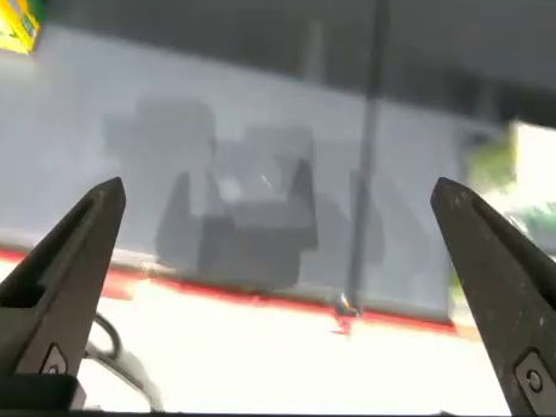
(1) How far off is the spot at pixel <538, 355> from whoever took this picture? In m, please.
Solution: 0.083 m
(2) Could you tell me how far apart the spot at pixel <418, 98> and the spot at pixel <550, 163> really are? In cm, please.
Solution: 9.2 cm
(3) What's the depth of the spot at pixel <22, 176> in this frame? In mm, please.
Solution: 225 mm
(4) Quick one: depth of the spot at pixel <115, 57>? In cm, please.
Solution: 25.0 cm
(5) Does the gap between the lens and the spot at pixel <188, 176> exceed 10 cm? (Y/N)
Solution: Y
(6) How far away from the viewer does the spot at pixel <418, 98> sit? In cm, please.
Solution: 29.1 cm
